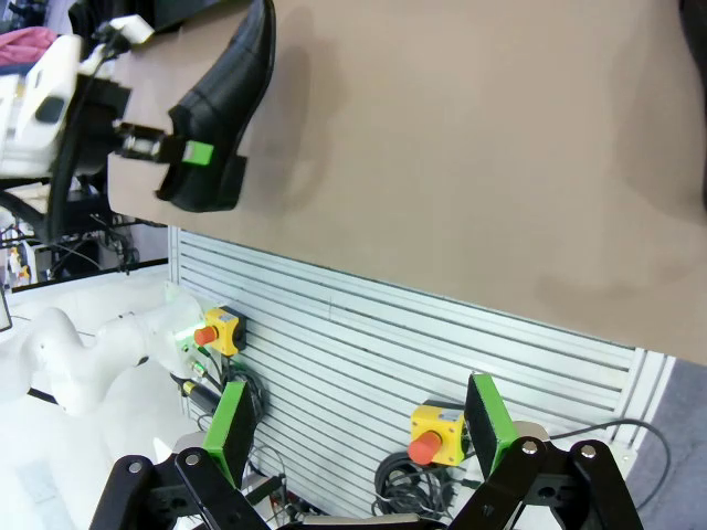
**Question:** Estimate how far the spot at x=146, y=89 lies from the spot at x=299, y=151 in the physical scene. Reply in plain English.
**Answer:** The spot at x=299, y=151 and the spot at x=146, y=89 are 455 mm apart.

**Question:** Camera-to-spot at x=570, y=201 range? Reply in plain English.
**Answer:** The spot at x=570, y=201 sits 320 mm from the camera.

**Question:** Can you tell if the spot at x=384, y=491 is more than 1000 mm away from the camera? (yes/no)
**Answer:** no

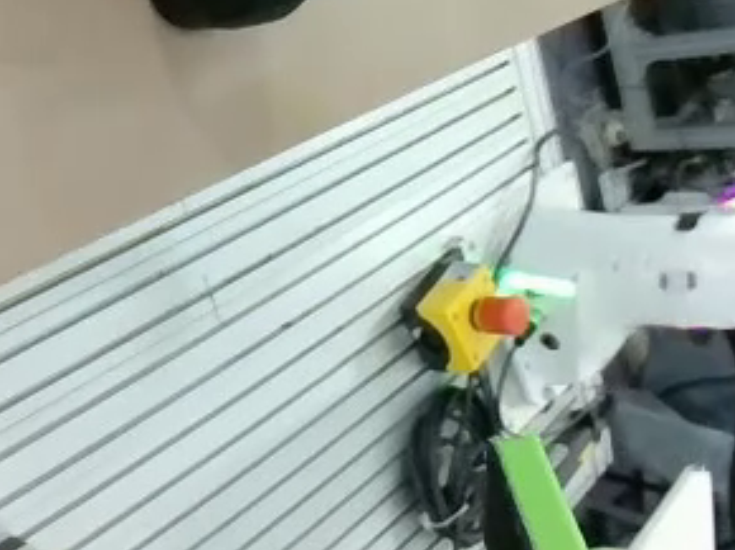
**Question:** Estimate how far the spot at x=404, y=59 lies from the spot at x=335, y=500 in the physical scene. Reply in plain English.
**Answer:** The spot at x=335, y=500 and the spot at x=404, y=59 are 401 mm apart.

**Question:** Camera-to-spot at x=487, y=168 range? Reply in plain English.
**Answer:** The spot at x=487, y=168 sits 964 mm from the camera.

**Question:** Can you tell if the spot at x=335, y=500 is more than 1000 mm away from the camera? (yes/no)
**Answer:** no

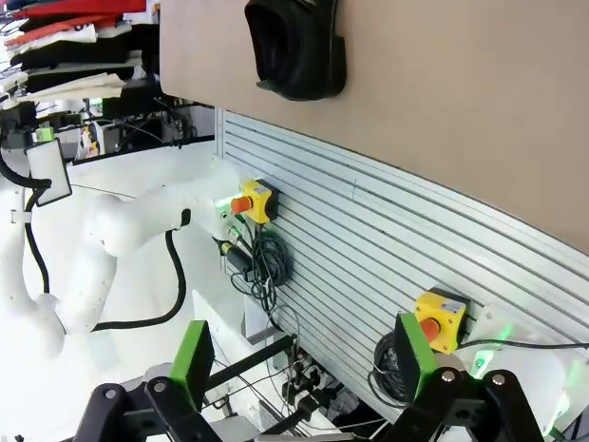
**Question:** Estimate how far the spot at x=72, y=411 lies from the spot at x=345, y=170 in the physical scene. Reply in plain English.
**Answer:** The spot at x=345, y=170 and the spot at x=72, y=411 are 1990 mm apart.

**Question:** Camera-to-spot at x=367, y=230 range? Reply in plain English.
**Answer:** The spot at x=367, y=230 sits 622 mm from the camera.

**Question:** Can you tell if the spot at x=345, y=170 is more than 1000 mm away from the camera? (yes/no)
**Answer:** no

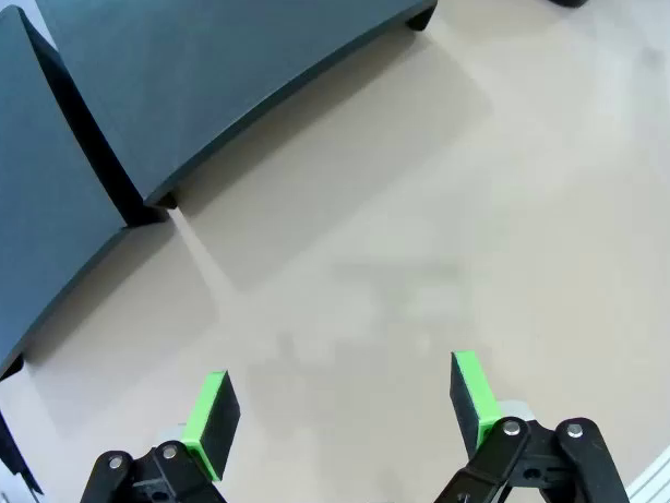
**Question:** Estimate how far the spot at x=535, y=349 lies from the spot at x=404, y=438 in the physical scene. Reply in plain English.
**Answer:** The spot at x=404, y=438 and the spot at x=535, y=349 are 101 mm apart.

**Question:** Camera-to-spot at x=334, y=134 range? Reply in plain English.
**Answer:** The spot at x=334, y=134 sits 263 mm from the camera.

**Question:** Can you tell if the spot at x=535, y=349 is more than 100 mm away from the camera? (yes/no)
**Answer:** yes

